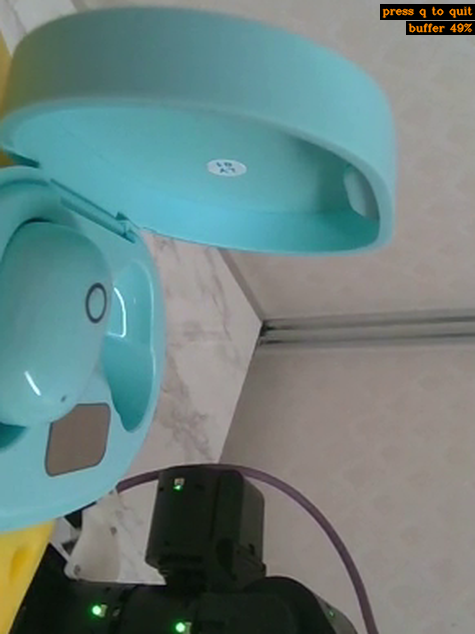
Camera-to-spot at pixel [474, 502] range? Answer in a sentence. Its depth is about 0.704 m.
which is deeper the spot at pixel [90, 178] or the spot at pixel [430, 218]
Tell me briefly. the spot at pixel [430, 218]
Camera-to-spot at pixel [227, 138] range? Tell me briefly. Estimated at 0.086 m.
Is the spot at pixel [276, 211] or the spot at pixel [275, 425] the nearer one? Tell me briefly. The spot at pixel [276, 211].
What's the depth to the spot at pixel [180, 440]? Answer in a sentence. It's 0.711 m away.
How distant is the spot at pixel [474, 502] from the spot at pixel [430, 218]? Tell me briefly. Roughly 0.320 m.
